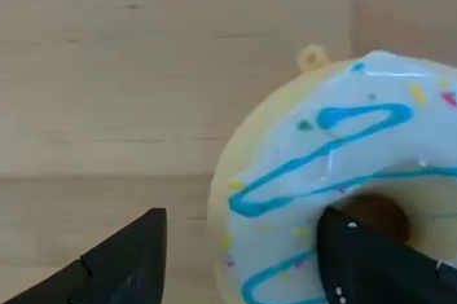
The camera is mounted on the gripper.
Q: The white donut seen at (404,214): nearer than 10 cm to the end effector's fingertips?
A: Yes
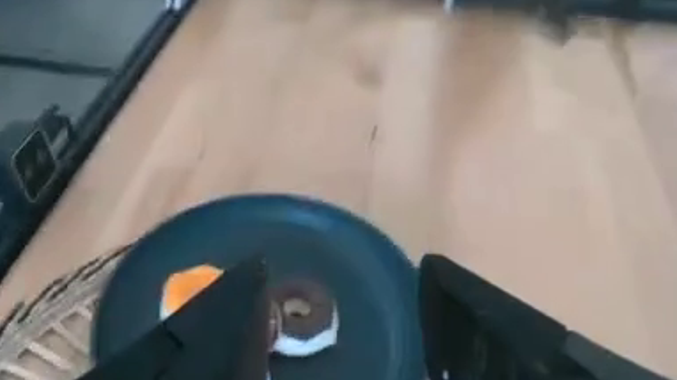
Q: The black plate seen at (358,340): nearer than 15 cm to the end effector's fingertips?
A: No
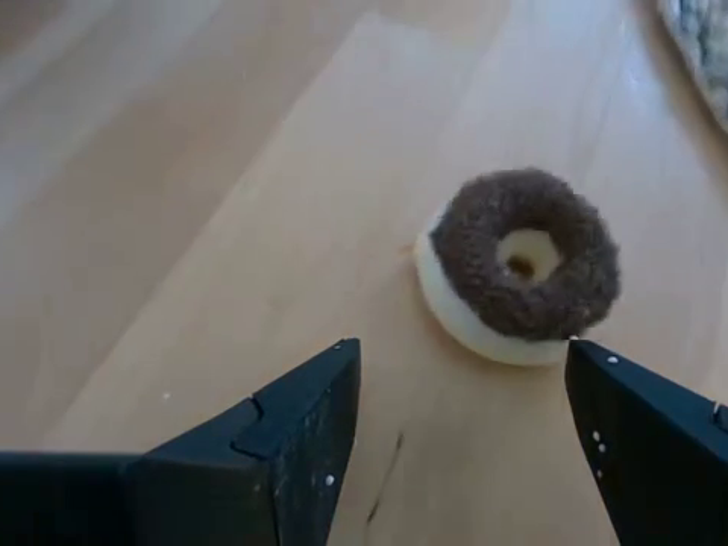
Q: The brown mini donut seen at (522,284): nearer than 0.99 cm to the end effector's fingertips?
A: No
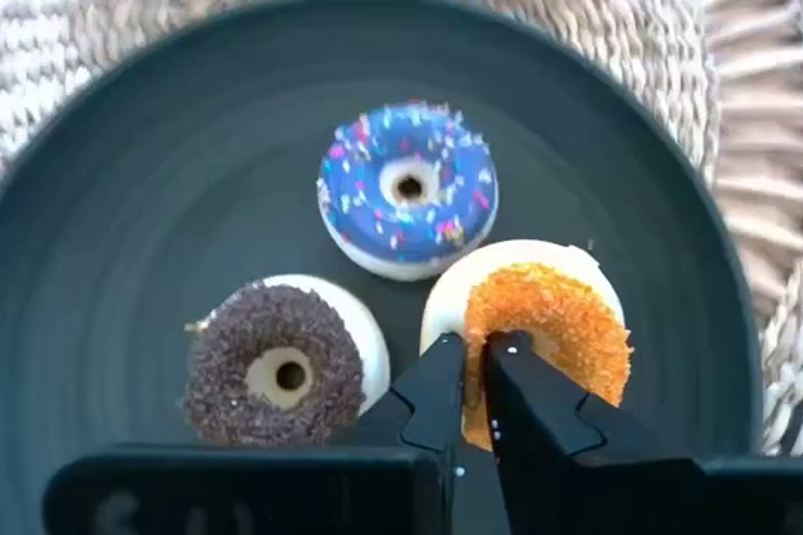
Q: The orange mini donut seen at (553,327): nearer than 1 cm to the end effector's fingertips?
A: No
